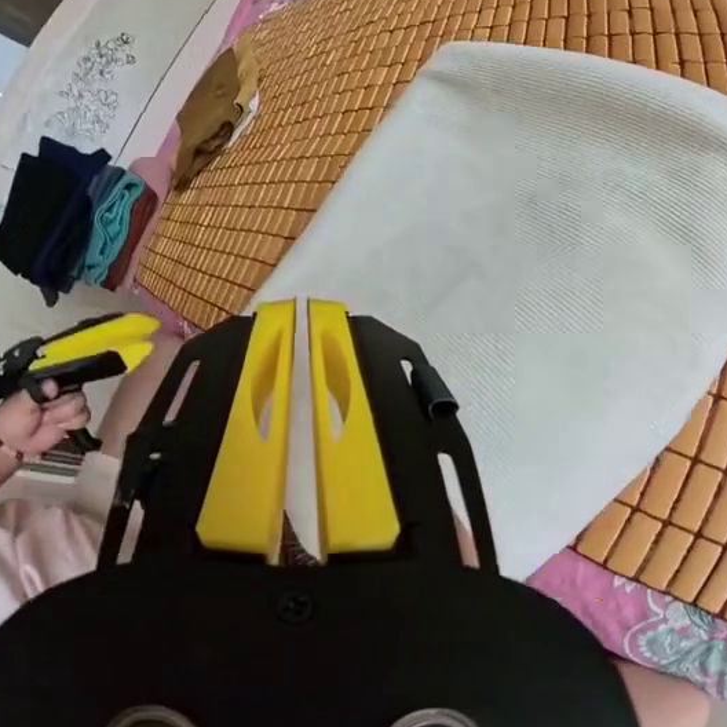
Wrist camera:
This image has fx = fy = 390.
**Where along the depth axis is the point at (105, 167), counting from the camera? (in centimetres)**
66.3 centimetres

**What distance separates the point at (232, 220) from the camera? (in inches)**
23.1 inches

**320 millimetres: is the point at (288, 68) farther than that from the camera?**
Yes

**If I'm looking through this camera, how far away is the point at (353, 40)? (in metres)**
0.507 metres

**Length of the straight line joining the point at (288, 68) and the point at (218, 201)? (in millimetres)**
320 millimetres

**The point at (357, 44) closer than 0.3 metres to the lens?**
No

